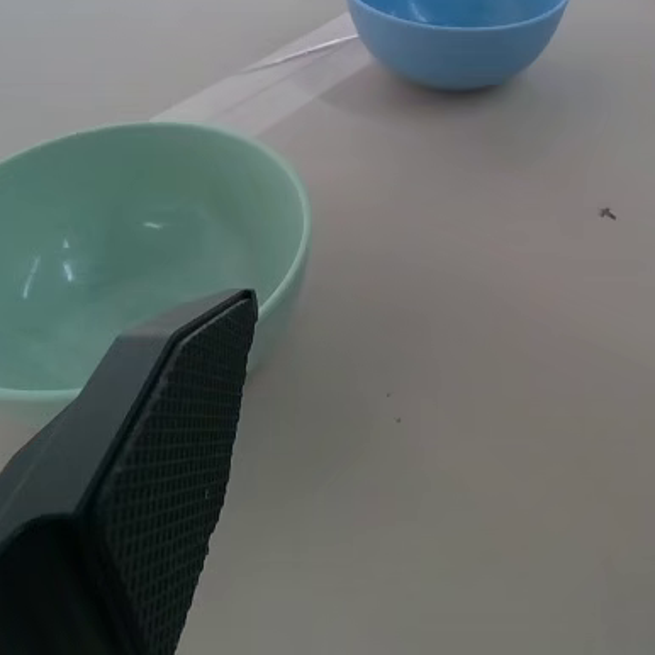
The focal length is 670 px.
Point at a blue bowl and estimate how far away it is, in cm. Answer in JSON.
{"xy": [457, 14], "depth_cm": 44.3}
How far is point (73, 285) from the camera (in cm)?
26.5
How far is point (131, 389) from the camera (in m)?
0.07
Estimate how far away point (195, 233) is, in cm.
28.1
